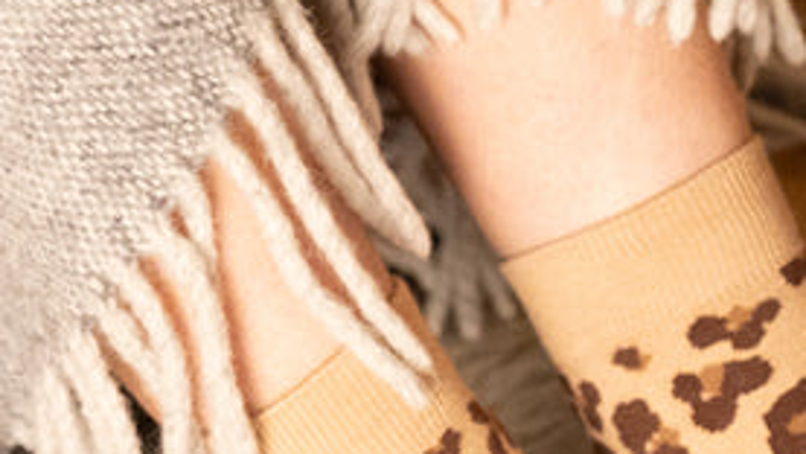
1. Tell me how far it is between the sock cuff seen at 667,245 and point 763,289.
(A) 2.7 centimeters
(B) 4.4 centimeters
A
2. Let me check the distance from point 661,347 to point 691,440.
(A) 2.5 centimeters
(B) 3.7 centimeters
A
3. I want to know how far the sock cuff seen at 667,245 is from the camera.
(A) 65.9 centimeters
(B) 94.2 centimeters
B
